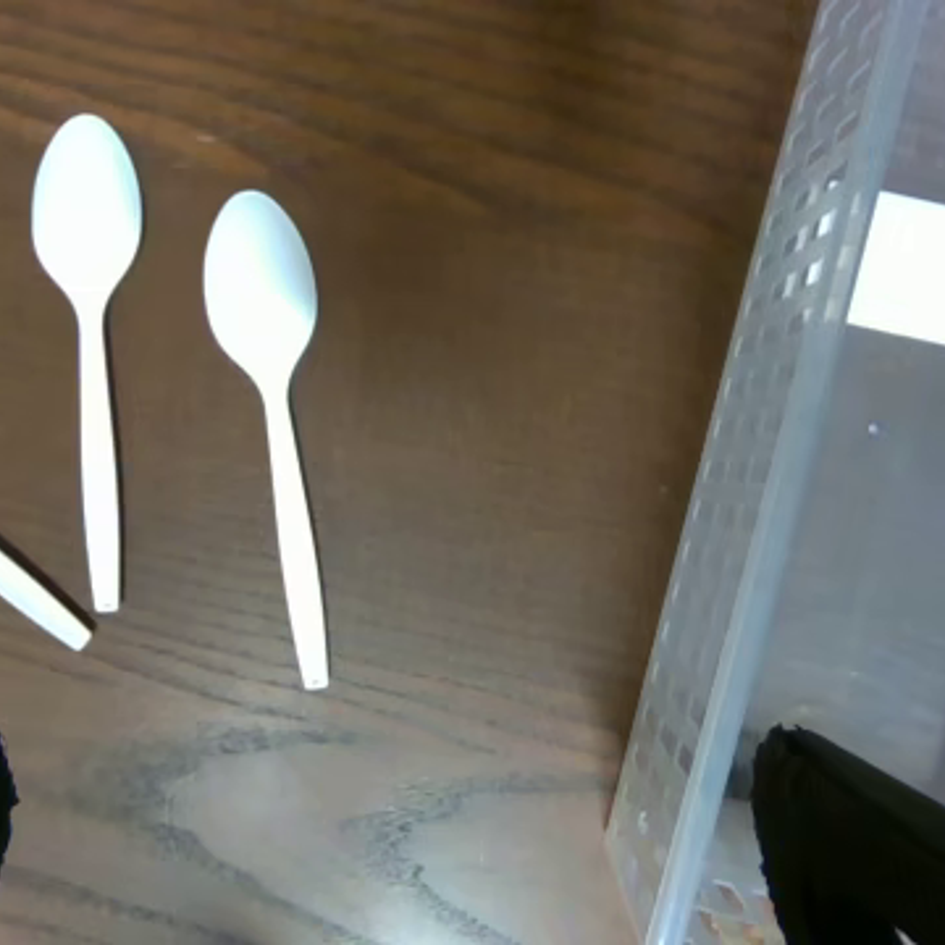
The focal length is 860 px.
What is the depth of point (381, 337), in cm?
28.7
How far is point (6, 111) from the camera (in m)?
0.29
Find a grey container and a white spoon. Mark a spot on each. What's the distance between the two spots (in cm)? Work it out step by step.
Grey container: at (933, 605), depth ≈ 28.3 cm
White spoon: at (87, 208), depth ≈ 28.5 cm
Difference in the image plane ≈ 31.3 cm
Depth difference = 28.5 - 28.3 = 0.2 cm
Total distance = √(difference in the image plane² + depth difference²) = √(31.3² + 0.2²) = 31.3 cm
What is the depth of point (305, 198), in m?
0.29
